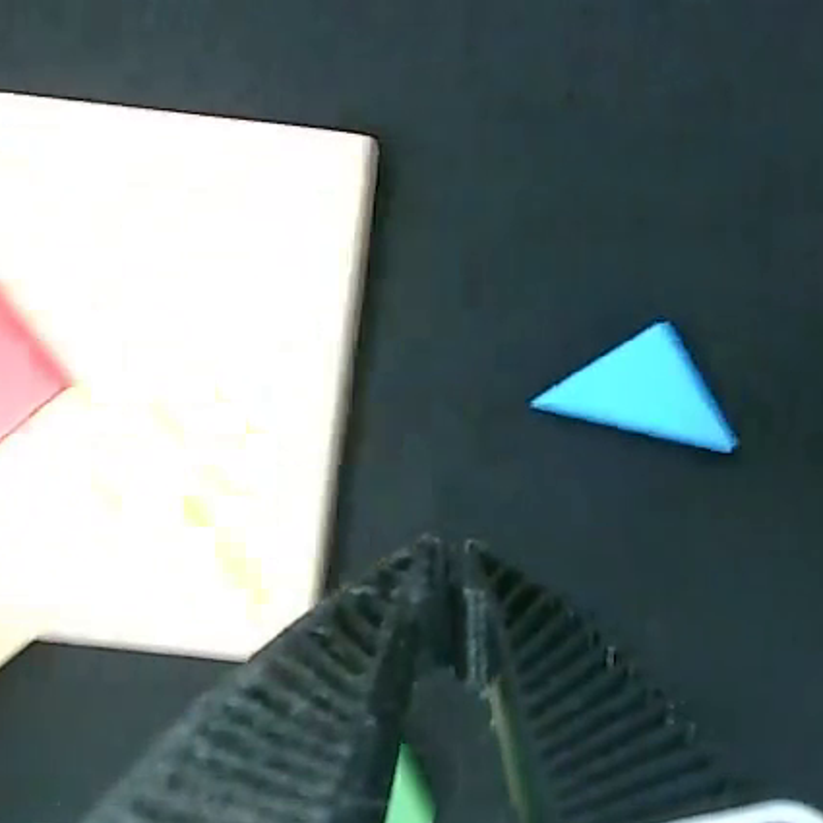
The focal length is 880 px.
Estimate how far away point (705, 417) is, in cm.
20.4
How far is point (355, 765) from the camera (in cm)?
8.7
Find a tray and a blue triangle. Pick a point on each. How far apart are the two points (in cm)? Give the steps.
Tray: at (196, 291), depth ≈ 20.8 cm
Blue triangle: at (638, 394), depth ≈ 20.3 cm
Offset in the image plane ≈ 10.6 cm
Depth offset = 20.8 - 20.3 = 0.5 cm
Distance = sqrt(offset in the image plane^2 + depth offset^2) = sqrt(10.6^2 + 0.5^2) = 10.6 cm
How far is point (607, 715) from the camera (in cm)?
9.4
